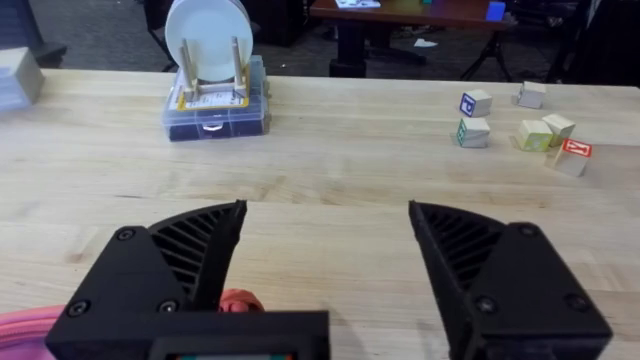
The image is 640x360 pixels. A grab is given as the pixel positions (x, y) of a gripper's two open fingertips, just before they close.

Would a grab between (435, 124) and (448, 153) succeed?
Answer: No

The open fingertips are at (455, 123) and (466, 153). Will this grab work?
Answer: Yes

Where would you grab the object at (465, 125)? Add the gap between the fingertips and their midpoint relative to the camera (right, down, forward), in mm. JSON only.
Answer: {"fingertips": [[441, 136], [500, 140]], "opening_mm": 77, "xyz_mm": [195, -48, 487]}

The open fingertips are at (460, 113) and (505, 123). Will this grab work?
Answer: No

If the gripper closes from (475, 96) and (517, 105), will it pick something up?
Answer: No

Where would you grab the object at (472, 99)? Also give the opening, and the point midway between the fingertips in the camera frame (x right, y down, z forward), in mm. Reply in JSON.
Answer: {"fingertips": [[453, 103], [496, 113]], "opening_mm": 62, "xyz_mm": [224, -100, 548]}

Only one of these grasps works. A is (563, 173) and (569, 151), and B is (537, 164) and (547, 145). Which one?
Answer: A

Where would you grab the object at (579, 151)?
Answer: [[545, 154], [592, 171]]

